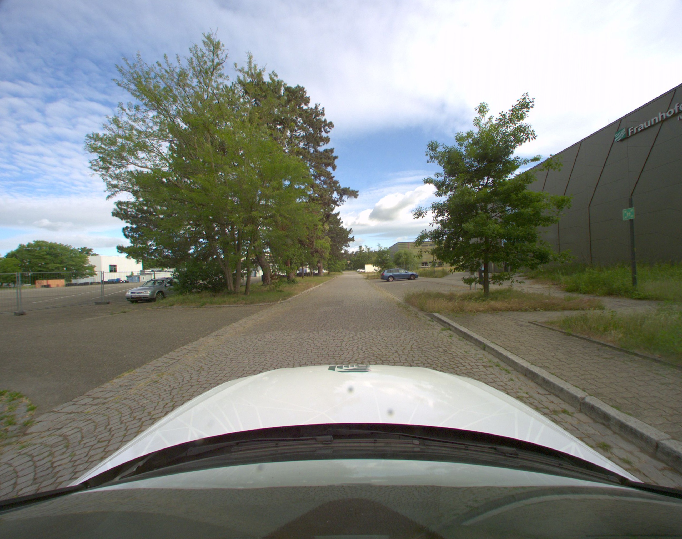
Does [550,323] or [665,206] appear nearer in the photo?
[550,323]

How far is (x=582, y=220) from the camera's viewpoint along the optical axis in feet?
62.8

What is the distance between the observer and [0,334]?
8.07 metres

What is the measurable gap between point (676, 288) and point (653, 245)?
9.48m

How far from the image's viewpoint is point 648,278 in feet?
34.1

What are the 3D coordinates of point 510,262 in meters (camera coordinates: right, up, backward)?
(5.67, 0.19, -8.79)

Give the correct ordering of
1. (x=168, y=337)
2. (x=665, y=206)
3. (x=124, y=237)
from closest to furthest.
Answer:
(x=168, y=337) → (x=665, y=206) → (x=124, y=237)

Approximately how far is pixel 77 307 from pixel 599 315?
23.7 metres

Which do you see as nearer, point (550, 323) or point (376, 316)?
point (550, 323)

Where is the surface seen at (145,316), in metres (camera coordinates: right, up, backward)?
(-8.20, -1.97, -10.47)

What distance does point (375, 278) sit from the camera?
40243 millimetres

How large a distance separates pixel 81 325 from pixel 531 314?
47.8 ft

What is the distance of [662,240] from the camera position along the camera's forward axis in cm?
1427

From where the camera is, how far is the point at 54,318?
446 inches

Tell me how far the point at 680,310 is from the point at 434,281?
2015cm

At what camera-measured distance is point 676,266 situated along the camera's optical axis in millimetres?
11934

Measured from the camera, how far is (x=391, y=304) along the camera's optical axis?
11.1m

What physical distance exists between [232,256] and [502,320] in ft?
39.2

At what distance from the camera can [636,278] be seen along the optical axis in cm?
1060

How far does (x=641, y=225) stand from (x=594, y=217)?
120 inches

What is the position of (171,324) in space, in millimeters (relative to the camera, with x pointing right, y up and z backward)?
(-5768, -1845, -8446)

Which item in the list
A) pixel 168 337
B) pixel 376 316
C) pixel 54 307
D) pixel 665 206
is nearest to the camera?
pixel 168 337

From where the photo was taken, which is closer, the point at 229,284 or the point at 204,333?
the point at 204,333
